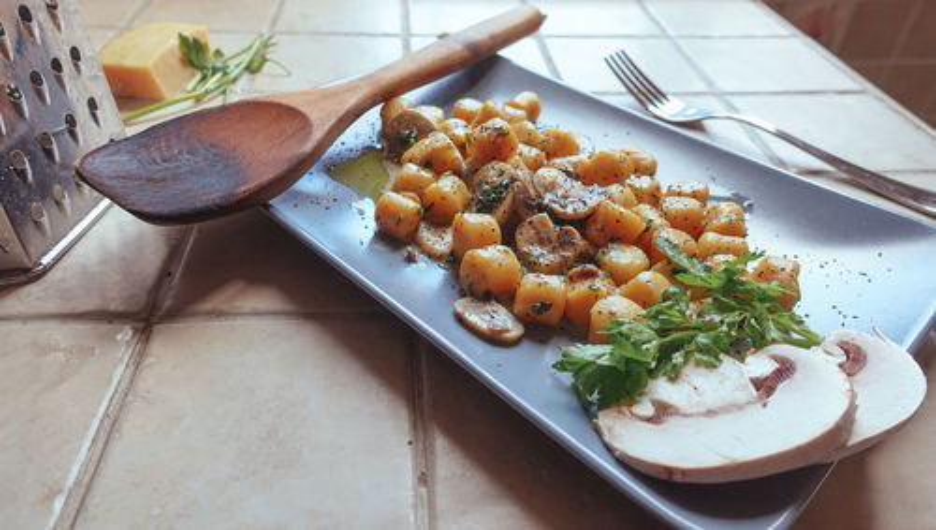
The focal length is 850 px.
What's nearer the camera in this picture, the golden gnocchi dumpling located at 586,293 or the yellow cheese? the golden gnocchi dumpling
What's nearer the camera in this picture, the wooden spoon or the mushroom cap slice located at 734,420? the mushroom cap slice
Judging from the image, how far is the wooden spoon located at 270,133 from the mushroom cap slice located at 734,420? 26.0 cm
depth from camera for the green leafy garnish located at 684,332 31.4 cm
which is deeper the spot at 72,416 or the spot at 263,81 the spot at 263,81
How far into the scene is the spot at 892,456, counting from the camera? 33.0 cm
